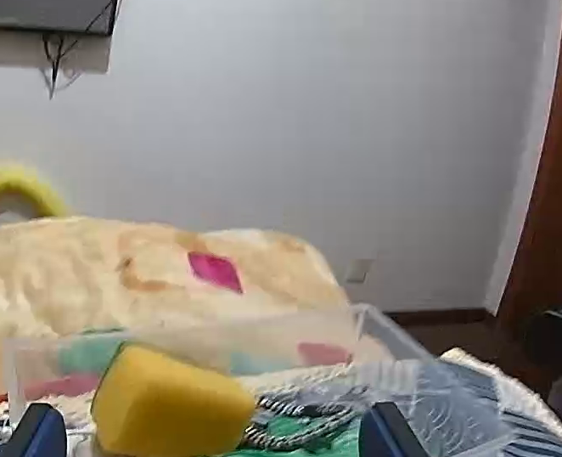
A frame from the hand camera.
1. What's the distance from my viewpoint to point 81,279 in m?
0.7
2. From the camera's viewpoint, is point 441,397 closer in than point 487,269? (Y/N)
Y
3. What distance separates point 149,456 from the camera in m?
0.2
